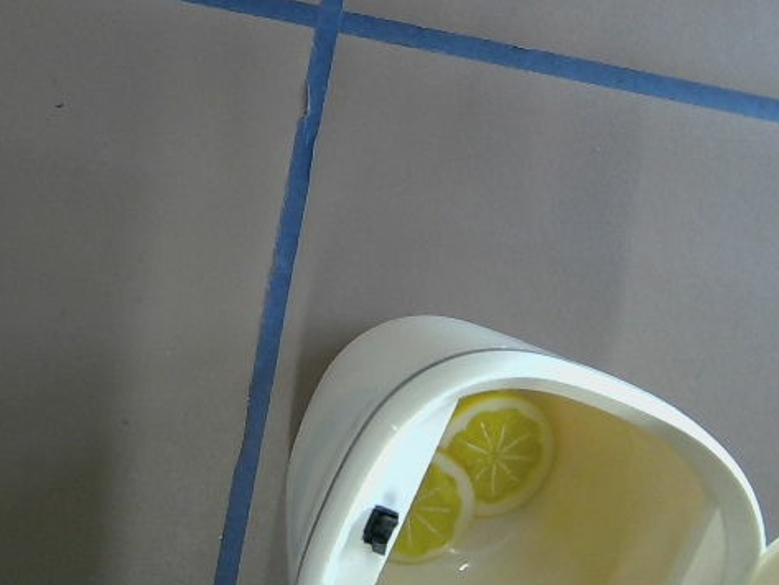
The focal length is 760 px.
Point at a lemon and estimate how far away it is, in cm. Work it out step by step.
Position in the image: (499, 437)
Endpoints: (462, 467), (546, 422)
Apparent size = sqrt((546 - 462)^2 + (467 - 422)^2) = 95 px
Actual size: about 4.5 cm
Distance from the camera = focal length * actual size / apparent size = 760 * 4.5 / 95 = 36.0 cm
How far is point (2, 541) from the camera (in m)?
0.352
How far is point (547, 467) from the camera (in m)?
0.359
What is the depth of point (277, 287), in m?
0.353
